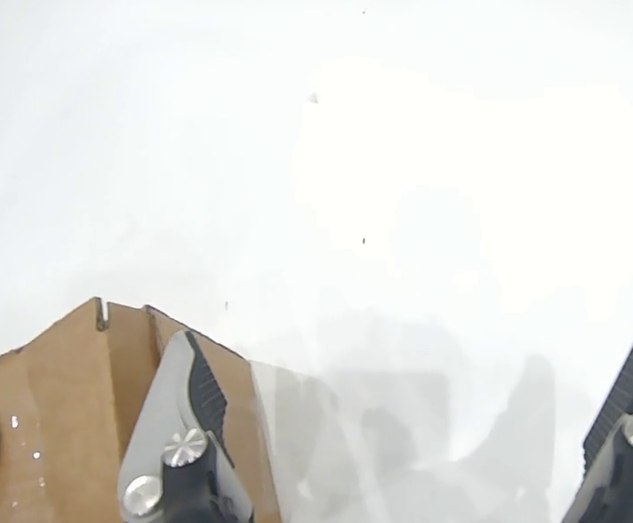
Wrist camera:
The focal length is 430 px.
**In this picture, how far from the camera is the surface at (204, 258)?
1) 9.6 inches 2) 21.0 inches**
1

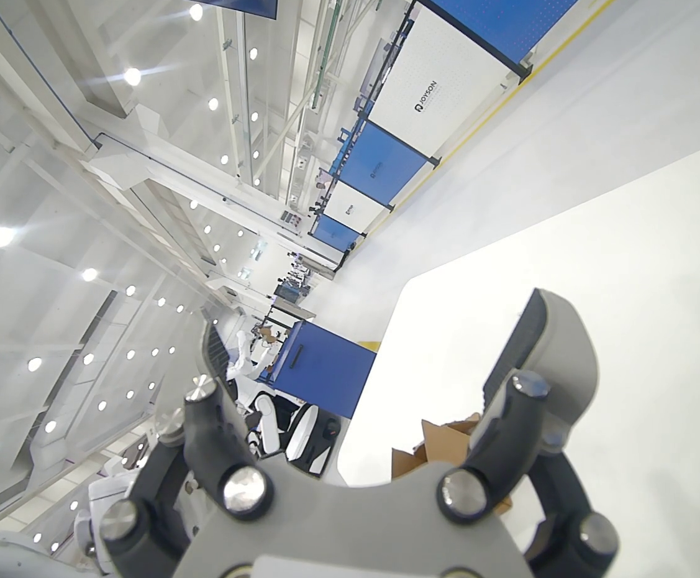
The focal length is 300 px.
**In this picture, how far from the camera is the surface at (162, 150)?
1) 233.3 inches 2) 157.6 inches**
2

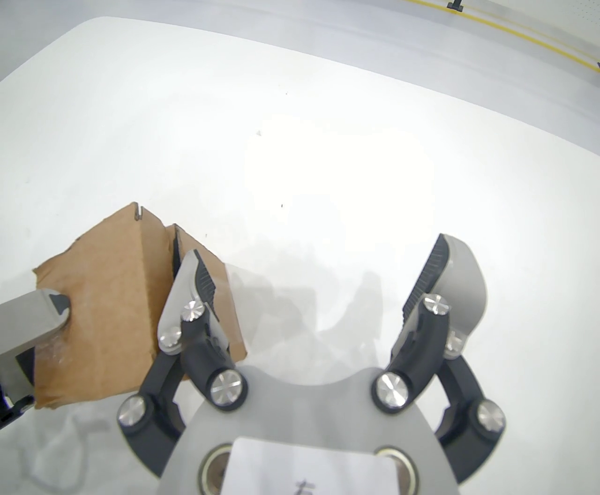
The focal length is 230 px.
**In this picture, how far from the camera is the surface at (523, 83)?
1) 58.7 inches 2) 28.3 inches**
1

